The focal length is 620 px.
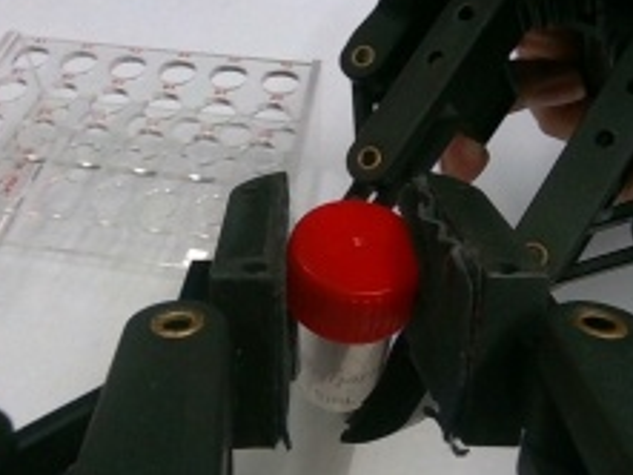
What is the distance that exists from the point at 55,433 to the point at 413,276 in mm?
49

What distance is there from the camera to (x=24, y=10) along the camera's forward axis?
43.0 centimetres

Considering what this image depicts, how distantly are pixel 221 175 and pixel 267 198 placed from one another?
158 mm

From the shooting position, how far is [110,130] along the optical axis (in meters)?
0.26

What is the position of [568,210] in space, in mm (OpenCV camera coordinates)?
(43, -5, 108)

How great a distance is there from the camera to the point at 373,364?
0.323 ft

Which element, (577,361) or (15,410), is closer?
(577,361)

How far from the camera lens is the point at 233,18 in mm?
426

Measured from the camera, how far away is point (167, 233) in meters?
0.29

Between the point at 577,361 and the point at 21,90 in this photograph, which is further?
the point at 21,90

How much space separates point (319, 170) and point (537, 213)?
0.772ft

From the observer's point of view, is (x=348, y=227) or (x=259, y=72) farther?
(x=259, y=72)

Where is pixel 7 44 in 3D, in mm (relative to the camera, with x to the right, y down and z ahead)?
(-148, -92, 286)

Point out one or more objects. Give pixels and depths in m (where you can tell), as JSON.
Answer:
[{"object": "clear plastic rack", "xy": [116, 133]}, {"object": "red screw cap", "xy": [350, 267], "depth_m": 0.086}]

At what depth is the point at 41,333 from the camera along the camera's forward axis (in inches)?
10.84

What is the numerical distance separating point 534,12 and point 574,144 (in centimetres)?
3.7

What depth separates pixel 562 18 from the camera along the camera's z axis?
12.8 cm

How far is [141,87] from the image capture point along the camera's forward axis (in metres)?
0.27
